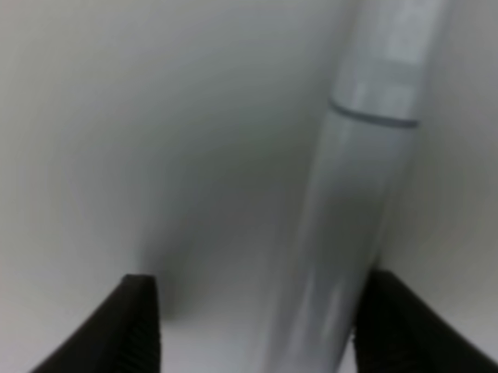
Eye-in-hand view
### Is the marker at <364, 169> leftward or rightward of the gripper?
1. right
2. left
1. right

